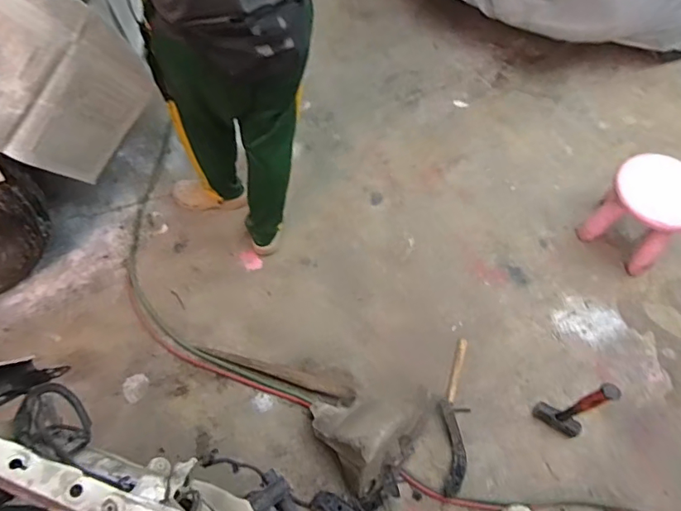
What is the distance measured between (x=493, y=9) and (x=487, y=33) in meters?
0.221

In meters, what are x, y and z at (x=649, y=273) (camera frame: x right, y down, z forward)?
(1.045, 0.060, 1.668)

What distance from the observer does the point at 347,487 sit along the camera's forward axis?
130.4cm

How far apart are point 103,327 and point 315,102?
116.8 cm

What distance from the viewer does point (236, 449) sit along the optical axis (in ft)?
4.525

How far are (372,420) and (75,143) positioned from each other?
41.66 inches

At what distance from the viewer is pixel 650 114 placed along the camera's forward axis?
1966mm

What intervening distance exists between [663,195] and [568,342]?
522 mm

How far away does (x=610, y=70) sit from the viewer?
2.079 m

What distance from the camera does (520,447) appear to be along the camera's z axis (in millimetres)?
1407

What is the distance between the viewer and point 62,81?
1149 mm

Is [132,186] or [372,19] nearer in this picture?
[132,186]

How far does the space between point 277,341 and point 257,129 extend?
0.643 m

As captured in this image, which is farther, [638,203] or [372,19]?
[372,19]

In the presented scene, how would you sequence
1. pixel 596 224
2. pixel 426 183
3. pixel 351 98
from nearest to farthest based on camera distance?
pixel 596 224 → pixel 426 183 → pixel 351 98

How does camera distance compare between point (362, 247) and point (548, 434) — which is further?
point (362, 247)

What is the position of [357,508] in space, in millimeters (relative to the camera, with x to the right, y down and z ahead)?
(43, 665, 1290)

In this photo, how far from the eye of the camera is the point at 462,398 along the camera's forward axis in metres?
1.459

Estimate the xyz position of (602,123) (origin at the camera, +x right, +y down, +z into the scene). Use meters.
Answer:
(1.044, -0.526, 1.964)

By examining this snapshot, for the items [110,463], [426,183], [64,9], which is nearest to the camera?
[110,463]

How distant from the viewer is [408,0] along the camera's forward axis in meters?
2.583

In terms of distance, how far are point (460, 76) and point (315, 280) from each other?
117.6 cm

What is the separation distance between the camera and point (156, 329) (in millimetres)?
1542
